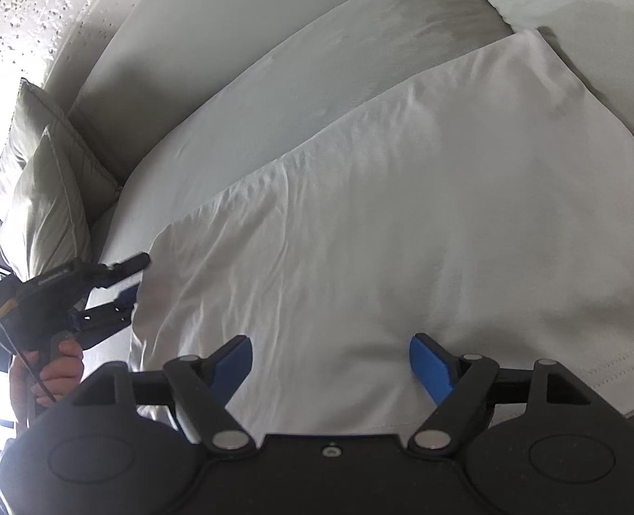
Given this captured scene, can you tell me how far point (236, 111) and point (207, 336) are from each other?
319 millimetres

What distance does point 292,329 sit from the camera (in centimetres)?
21.7

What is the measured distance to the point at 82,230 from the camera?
27.52 inches

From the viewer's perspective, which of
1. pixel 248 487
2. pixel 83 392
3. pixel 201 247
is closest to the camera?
pixel 248 487

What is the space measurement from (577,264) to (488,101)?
0.411ft

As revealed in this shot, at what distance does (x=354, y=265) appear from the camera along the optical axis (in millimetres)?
208

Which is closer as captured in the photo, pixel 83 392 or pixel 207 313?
pixel 83 392

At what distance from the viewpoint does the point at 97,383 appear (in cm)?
7.4

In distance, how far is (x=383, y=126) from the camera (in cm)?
24.2

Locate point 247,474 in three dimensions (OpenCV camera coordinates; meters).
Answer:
(-0.012, 0.036, 0.048)

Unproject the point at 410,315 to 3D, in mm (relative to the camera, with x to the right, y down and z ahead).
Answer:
(48, 30, 171)

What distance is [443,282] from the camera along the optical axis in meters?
0.167

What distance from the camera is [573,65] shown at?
0.489 feet

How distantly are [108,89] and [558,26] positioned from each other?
75.1cm

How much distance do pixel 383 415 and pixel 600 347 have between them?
4.23 inches

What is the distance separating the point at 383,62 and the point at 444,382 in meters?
0.288

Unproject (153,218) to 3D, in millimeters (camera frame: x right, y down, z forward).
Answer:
(-255, -62, 490)

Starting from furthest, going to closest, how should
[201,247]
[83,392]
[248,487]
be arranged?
[201,247] → [83,392] → [248,487]

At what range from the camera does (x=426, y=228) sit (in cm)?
18.6

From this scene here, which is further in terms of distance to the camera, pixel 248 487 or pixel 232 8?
pixel 232 8

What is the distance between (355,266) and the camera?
20.8 centimetres

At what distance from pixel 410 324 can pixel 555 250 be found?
0.083 metres

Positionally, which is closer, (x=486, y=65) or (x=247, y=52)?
(x=486, y=65)
